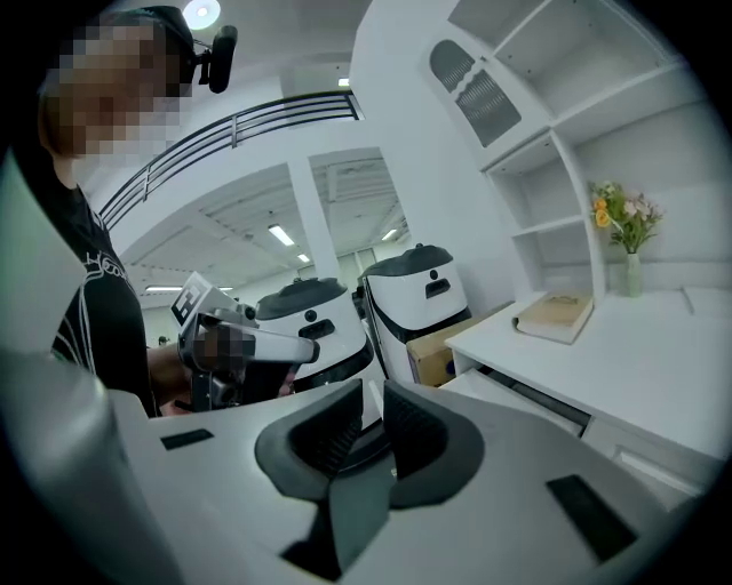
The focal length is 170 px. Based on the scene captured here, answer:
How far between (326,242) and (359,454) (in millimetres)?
1639

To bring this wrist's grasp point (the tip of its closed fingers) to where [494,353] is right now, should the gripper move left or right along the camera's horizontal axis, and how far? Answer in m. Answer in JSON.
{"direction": "right", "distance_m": 0.301}

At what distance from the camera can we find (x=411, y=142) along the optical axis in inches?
43.95

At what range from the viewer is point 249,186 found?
1515mm

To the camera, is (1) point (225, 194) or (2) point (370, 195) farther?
(2) point (370, 195)

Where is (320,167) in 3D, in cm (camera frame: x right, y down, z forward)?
(-60.3, -163.8, 186.3)

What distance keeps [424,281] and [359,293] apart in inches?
21.38

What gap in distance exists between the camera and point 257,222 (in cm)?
262.3

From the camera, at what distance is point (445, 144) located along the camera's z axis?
83.0cm

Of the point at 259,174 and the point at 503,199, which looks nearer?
the point at 503,199

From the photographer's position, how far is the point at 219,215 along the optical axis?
6.511 feet

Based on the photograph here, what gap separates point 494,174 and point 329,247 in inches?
53.88

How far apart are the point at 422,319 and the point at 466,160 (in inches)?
37.44

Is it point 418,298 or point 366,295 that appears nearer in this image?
point 418,298

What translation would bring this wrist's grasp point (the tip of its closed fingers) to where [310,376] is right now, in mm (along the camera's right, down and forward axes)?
(-260, 323, 630)

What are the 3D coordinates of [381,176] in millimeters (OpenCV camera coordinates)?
(224, -2012, 2567)

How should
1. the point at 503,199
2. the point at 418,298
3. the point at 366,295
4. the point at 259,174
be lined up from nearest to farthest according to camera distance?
the point at 503,199 < the point at 418,298 < the point at 366,295 < the point at 259,174

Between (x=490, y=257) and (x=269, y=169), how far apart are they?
6.921 feet

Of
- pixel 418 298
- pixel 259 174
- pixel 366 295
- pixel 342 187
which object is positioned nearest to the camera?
pixel 418 298

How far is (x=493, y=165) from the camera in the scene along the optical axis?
444mm

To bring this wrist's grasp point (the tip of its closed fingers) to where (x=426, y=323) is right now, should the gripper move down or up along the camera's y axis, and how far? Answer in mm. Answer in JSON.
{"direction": "down", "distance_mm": 98}

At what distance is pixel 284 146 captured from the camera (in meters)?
1.375

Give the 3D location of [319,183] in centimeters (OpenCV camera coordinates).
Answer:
(-72.8, -168.9, 227.5)

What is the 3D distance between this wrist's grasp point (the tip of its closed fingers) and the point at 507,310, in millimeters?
658

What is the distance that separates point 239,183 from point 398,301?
2021 mm

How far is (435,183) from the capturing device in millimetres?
1086

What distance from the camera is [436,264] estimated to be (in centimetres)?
90.9
